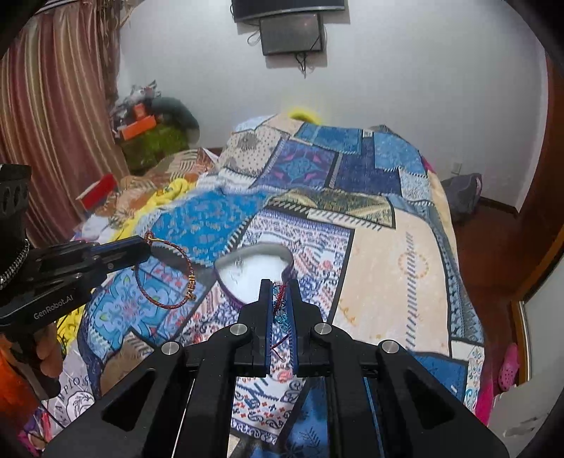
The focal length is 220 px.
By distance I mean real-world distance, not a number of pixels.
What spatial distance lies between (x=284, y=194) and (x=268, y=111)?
4.110 ft

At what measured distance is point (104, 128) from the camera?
4.255ft

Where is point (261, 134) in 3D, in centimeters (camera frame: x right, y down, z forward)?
(-4.8, -35.0, 71.6)

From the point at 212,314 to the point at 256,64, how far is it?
62.22 inches

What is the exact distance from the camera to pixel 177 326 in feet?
0.80

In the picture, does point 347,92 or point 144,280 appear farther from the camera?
point 347,92

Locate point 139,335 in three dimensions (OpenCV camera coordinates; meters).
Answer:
(-0.179, 0.136, 0.225)

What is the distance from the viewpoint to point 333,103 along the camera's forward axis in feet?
4.08

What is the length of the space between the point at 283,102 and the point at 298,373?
1.60m

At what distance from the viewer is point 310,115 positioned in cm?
135.2

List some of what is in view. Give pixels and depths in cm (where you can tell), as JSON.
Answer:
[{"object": "screen", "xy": [292, 31]}, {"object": "thin red string bracelet", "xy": [280, 299]}, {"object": "patchwork bedspread", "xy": [387, 246], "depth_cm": 31.7}, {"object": "heart-shaped jewelry box", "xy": [254, 271], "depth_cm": 27.1}]

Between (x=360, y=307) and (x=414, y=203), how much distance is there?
1.316ft

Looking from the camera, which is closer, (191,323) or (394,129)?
(191,323)

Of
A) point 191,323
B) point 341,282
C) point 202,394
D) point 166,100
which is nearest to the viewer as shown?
point 202,394

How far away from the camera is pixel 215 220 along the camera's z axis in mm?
407

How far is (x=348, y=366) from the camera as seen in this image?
5.8cm

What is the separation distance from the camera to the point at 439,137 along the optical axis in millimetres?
1093

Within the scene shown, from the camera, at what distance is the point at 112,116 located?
1.34m
